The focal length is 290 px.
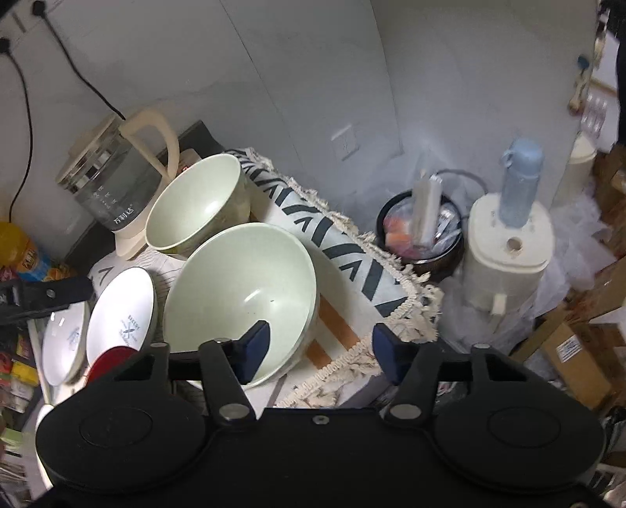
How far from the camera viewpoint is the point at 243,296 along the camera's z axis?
31.0 centimetres

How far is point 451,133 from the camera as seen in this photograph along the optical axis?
2.532 feet

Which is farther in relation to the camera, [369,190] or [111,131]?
[369,190]

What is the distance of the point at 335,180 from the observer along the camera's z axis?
915 mm

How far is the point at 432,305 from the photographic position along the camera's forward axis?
0.271m

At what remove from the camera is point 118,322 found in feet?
1.196

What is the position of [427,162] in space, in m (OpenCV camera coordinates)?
(0.363, -0.325, 0.916)

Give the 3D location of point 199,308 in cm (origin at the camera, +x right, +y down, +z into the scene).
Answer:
(-12.4, 5.2, 27.6)

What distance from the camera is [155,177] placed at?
0.415m

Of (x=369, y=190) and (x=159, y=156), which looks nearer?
(x=159, y=156)

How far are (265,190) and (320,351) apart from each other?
0.231 metres

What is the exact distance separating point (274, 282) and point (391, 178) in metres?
0.753

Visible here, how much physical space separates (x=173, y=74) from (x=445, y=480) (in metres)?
0.653

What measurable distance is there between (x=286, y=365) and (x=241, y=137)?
58.8 cm

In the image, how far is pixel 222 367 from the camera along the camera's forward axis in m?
0.076

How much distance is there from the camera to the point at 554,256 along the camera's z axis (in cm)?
58.6

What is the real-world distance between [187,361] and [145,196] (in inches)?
16.54

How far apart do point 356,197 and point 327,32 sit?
53.5 cm

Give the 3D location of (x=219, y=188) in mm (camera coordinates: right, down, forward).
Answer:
(-142, -96, 383)

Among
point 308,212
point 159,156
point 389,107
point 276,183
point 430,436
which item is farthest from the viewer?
point 389,107

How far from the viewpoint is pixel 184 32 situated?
1.293 ft

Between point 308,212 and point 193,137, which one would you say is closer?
point 308,212

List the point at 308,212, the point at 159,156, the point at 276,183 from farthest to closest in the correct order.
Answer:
the point at 159,156 > the point at 276,183 > the point at 308,212
